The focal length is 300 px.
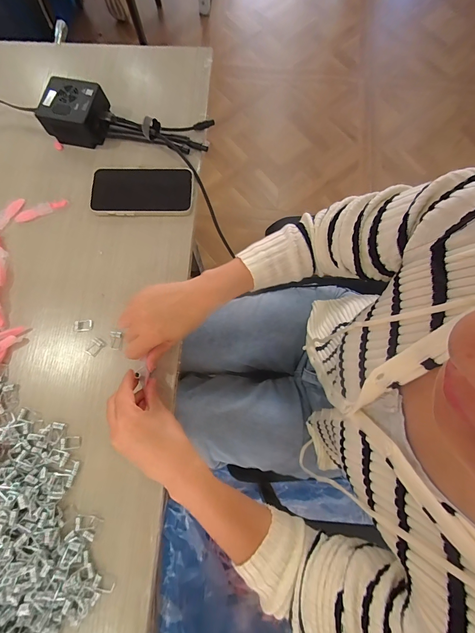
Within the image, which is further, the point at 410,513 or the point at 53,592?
the point at 53,592

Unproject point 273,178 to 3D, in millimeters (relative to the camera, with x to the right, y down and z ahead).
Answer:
(161, -622, 1320)

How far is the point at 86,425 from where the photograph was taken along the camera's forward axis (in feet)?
1.193

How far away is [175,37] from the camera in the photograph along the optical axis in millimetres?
1588

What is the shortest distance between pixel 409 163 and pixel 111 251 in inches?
62.86

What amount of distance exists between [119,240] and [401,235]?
0.349 meters

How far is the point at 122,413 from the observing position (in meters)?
0.293

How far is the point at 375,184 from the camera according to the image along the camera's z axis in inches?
55.57

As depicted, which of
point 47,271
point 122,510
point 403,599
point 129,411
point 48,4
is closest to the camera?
point 403,599

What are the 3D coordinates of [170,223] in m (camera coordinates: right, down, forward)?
(-0.094, -0.132, 0.414)

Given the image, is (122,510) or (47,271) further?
(47,271)

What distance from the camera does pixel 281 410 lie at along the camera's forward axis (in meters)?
0.488

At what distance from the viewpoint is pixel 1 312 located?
0.389m

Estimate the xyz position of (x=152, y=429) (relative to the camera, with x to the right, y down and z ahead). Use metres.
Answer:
(-0.085, 0.113, 0.297)

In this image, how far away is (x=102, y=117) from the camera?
426 mm

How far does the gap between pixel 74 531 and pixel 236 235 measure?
118.5 centimetres

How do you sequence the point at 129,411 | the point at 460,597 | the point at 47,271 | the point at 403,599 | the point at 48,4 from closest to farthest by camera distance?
the point at 460,597, the point at 403,599, the point at 129,411, the point at 47,271, the point at 48,4

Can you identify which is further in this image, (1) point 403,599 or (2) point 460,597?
(1) point 403,599

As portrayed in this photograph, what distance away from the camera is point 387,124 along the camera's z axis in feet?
4.664

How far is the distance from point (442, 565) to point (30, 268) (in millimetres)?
522

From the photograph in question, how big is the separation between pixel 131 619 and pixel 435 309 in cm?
43.7

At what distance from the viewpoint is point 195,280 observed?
353mm

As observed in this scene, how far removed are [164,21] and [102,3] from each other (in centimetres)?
30.2
